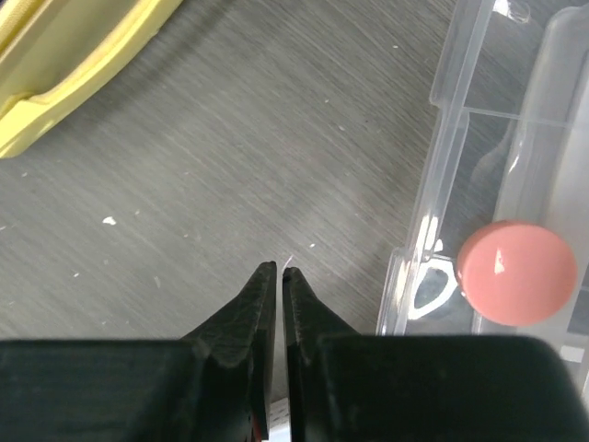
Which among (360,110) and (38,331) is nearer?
(360,110)

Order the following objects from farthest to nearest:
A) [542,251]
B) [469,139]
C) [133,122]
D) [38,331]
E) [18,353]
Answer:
[38,331] → [133,122] → [469,139] → [542,251] → [18,353]

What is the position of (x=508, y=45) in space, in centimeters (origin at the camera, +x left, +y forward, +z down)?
(-14.0, 26.3, -11.5)

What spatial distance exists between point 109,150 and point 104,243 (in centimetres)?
7.9

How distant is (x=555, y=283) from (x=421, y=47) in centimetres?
16.9

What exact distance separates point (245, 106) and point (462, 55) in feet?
0.501

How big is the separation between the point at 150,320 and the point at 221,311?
11.16 inches

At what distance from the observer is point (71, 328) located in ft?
1.181

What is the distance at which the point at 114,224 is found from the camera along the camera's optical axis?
0.329 m

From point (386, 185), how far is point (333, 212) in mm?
44

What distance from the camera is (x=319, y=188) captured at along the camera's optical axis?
0.301 metres

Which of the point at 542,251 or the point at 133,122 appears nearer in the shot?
the point at 542,251

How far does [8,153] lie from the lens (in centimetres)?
24.7

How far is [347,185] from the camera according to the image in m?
0.298

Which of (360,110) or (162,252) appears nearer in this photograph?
(360,110)

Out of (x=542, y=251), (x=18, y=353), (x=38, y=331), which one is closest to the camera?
(x=18, y=353)

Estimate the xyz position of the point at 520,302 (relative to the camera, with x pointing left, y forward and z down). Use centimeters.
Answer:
(-11.7, 20.6, 4.2)

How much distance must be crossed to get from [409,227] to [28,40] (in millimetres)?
260

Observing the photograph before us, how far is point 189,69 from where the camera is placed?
0.292 meters

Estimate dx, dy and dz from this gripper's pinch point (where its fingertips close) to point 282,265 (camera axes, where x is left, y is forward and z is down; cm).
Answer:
(0.3, 17.0, 1.6)

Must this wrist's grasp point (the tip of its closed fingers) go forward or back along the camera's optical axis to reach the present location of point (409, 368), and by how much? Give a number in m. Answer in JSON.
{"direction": "back", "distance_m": 0.116}

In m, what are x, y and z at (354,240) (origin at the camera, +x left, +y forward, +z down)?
(-0.046, 0.307, 0.015)

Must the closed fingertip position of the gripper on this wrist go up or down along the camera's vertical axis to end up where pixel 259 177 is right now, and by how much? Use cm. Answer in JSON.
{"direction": "up", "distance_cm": 5.3}

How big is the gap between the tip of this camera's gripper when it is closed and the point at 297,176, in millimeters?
161

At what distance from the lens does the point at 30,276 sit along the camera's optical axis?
0.352 m

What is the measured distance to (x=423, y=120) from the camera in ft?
0.919

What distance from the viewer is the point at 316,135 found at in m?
0.292
